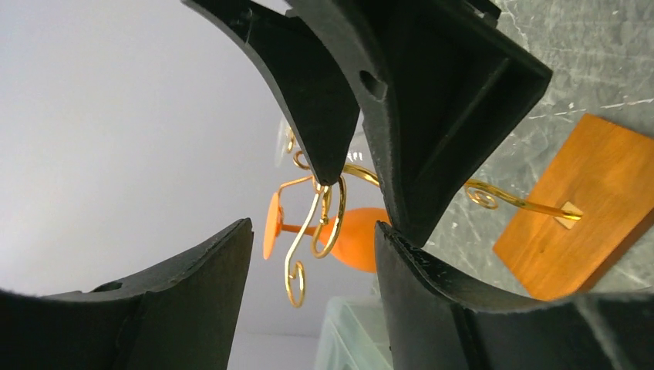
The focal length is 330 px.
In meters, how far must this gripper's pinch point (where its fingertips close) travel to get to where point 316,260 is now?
0.70

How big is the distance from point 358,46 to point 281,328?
2.749ft

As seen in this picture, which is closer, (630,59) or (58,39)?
(630,59)

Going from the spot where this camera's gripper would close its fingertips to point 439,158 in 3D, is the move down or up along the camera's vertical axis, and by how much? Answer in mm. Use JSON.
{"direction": "up", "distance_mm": 28}

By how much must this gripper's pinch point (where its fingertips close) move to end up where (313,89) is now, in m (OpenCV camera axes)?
(-0.001, -0.068, 0.023)

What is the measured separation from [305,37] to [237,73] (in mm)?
641

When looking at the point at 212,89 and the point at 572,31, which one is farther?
the point at 212,89

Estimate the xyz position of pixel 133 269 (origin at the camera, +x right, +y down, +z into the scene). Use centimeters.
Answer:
(-42.1, 17.9, 72.0)

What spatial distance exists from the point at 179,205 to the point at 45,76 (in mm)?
355

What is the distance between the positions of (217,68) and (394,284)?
2.432 ft

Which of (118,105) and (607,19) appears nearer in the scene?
(607,19)

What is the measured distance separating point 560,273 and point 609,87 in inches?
8.79

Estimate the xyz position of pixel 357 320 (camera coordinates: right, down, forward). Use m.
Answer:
(0.045, 0.190, 0.473)

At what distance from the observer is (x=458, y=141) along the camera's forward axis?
0.12 metres

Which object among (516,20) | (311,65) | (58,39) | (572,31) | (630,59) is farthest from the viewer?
(58,39)

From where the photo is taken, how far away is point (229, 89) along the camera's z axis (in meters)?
0.74

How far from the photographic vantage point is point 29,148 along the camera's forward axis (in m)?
0.65

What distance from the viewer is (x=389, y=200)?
122 mm

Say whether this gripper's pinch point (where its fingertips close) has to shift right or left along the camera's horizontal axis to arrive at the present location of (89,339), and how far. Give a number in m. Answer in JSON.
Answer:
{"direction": "left", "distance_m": 0.031}

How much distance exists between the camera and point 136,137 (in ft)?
2.30

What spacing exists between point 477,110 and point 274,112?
2.273 ft

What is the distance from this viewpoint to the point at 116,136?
692 millimetres

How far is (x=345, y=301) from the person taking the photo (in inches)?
20.75

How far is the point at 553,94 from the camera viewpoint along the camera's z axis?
1.478ft

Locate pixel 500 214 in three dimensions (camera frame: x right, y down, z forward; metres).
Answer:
(0.265, 0.042, 0.502)

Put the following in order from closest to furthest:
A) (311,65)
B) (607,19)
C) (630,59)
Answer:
(311,65), (630,59), (607,19)

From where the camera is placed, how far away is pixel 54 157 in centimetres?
66.4
